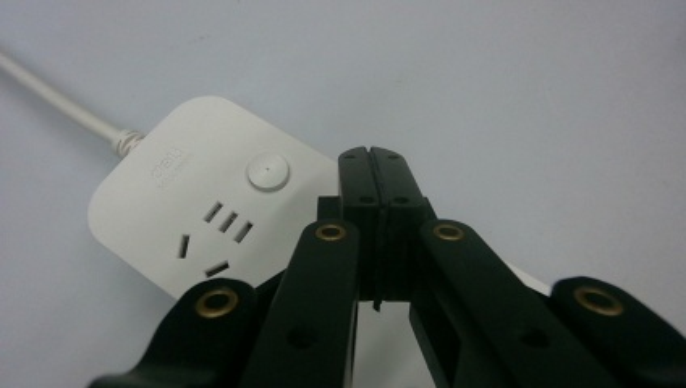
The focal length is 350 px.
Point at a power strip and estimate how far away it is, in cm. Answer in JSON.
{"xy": [203, 206], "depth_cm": 12.0}
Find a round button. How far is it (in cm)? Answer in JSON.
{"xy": [267, 167], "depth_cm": 12.5}
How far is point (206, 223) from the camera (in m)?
0.118
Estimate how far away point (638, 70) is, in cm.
19.2
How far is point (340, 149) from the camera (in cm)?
16.5
